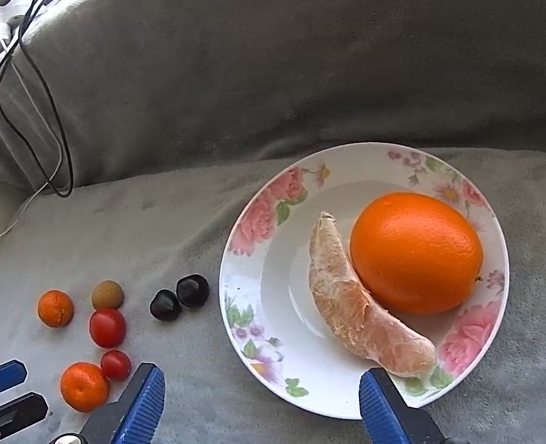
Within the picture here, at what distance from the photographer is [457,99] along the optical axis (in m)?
0.246

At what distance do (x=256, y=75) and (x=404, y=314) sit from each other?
0.663 feet

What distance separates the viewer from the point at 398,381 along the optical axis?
7.01 inches

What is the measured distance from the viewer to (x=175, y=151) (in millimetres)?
372

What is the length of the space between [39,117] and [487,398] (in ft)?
1.504

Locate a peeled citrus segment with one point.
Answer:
(362, 313)

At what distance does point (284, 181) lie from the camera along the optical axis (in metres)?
0.265

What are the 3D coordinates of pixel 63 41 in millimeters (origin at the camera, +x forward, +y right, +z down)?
(248, -171, -159)

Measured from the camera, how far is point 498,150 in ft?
0.821

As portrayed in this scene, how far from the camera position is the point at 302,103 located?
292 mm

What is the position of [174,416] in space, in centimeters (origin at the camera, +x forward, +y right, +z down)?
(22.8, -7.0, 13.6)

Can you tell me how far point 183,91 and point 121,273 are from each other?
17.2 centimetres

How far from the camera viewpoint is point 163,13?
227 millimetres

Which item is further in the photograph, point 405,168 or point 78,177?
point 78,177

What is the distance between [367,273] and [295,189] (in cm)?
9.6

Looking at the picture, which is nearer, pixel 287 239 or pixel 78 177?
pixel 287 239

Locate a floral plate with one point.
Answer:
[249,283]

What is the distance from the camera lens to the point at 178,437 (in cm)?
22.0

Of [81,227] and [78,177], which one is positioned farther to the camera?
[78,177]
